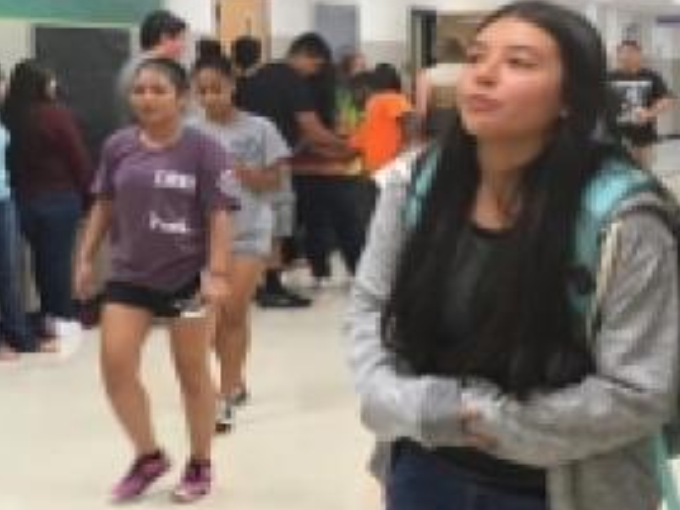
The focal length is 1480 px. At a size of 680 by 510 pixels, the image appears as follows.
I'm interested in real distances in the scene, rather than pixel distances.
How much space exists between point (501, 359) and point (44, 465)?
3.46 meters

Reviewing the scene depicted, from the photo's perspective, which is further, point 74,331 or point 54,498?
point 74,331

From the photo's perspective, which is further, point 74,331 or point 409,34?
point 409,34

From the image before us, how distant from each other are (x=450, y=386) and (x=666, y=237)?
0.37 metres

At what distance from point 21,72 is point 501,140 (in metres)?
6.07

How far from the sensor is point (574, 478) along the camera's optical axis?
2017 millimetres

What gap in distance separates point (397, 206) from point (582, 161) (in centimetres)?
28

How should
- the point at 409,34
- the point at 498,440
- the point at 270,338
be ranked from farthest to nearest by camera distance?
the point at 409,34
the point at 270,338
the point at 498,440

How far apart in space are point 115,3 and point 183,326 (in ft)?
17.6

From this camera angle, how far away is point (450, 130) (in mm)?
2246

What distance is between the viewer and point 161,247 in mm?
4574

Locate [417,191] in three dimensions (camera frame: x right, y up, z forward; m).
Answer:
(0.11, 0.09, 2.21)

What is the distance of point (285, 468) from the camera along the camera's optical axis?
16.9 ft

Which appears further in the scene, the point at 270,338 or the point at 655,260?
the point at 270,338

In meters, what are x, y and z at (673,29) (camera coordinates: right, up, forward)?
(7.87, 5.37, 35.53)

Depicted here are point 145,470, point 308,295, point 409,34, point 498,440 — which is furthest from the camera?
point 409,34

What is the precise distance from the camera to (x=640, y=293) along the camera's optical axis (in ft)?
6.68

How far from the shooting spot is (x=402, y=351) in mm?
2153

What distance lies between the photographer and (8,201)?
7.55 m

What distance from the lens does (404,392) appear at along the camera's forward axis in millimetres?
2031

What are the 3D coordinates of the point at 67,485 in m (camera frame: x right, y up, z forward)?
(-0.91, -0.77, 4.95)

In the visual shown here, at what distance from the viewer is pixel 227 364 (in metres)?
5.84

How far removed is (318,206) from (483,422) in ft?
22.5
